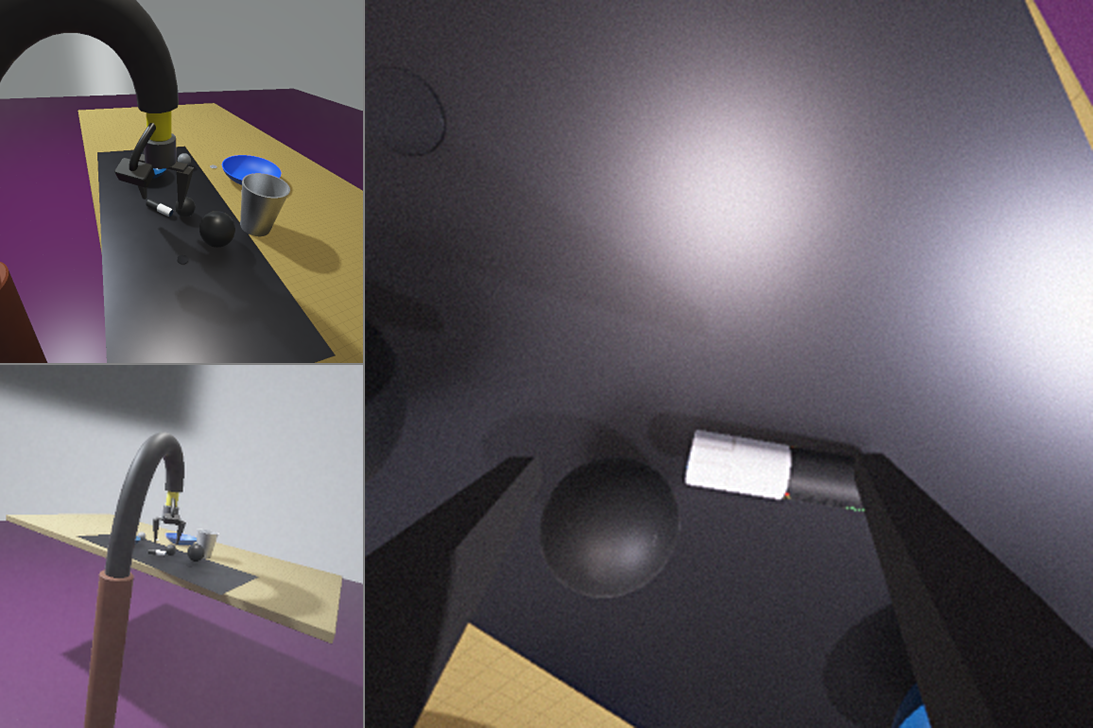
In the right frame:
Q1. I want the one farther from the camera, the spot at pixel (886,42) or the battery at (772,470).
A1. the battery at (772,470)

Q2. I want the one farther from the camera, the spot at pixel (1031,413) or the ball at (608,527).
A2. the spot at pixel (1031,413)

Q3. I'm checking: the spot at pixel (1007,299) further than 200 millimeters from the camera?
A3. nope

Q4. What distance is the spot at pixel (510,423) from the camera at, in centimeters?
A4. 17.5 centimeters

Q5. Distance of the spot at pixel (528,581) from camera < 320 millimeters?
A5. yep

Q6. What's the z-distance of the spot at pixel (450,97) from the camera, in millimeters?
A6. 132 millimeters

